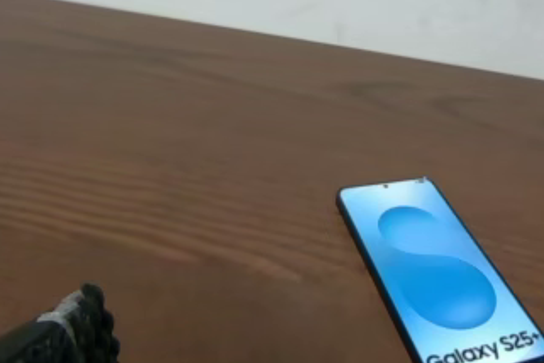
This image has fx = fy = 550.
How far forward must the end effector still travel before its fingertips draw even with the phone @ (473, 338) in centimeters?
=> The phone is 14.3 centimeters ahead.
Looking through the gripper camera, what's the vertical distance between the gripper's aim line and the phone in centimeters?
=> Looks like 15.0 centimeters down.
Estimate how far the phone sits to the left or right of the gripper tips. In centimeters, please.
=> Something like 6.3 centimeters right.
